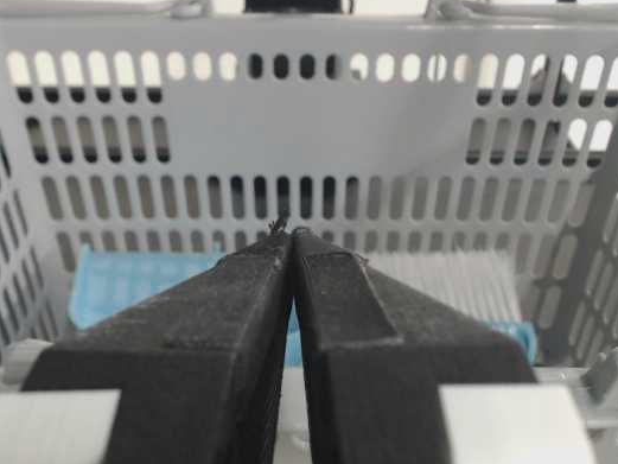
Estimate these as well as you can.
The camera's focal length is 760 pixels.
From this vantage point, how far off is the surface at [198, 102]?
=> 43.1 cm
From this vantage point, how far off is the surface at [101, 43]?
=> 39.8 cm
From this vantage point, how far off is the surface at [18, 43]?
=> 39.8 cm
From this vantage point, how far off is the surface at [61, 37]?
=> 39.6 cm
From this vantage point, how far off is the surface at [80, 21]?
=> 39.1 cm
